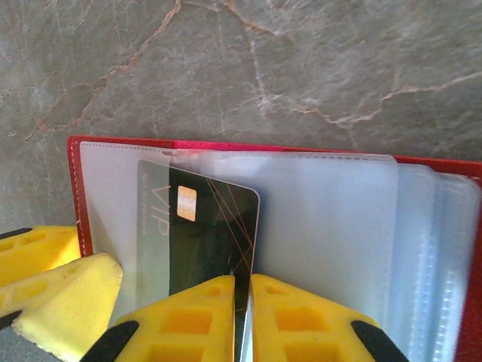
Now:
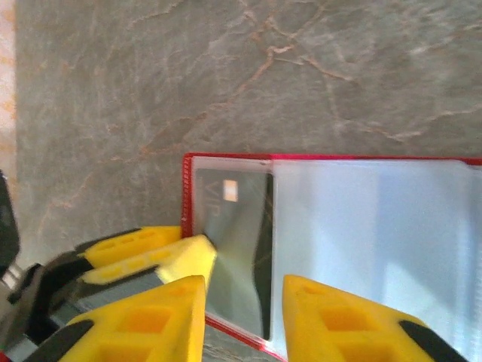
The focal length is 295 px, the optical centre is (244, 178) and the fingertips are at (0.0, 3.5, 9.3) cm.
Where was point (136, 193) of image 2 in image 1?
[38, 179]
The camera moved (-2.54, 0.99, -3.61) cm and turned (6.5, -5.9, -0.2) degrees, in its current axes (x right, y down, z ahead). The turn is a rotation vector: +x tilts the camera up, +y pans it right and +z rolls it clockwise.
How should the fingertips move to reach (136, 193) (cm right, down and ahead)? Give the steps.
Match in image 1: (38, 179)
Lens distortion: small
Corrected for the turn = (38, 179) rotated by (-6.5, 5.9, 0.2) degrees = (79, 211)
Shift in x = 79 − 136 = -57 px
Pixels from centre = 79 − 244 = -165 px
Depth = (focal length × move right − pixels from centre × move ahead) ÷ shift = (295 × (-2.54) − (-165) × (-3.61)) ÷ (-57) = (-749.3 − 595.65) ÷ (-57) = -1344.95 ÷ (-57) = 23.6 cm
Right of the camera = (x − centre x) × depth ÷ focal length = (136 − 244) × 23.6 ÷ 295 = -8.6 cm
Down from the camera = (y − centre y) × depth ÷ focal length = (193 − 178) × 23.6 ÷ 295 = 1.2 cm
From the fingertips = (right, down, depth) − fingertips = (-8.6, 1.2, 23.6) − (0.0, 3.5, 9.3) = (-8.6, -2.3, 14.3) cm
Between the fingers? no
